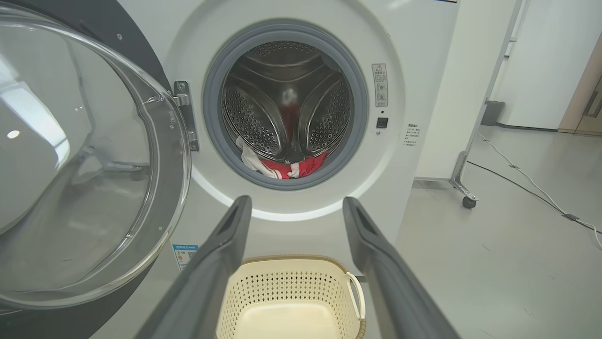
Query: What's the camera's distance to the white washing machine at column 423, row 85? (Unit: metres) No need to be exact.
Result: 0.42 metres
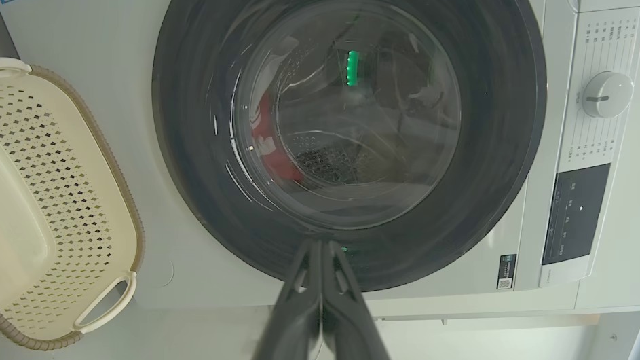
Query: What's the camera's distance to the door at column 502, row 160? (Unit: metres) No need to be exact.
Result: 0.39 metres
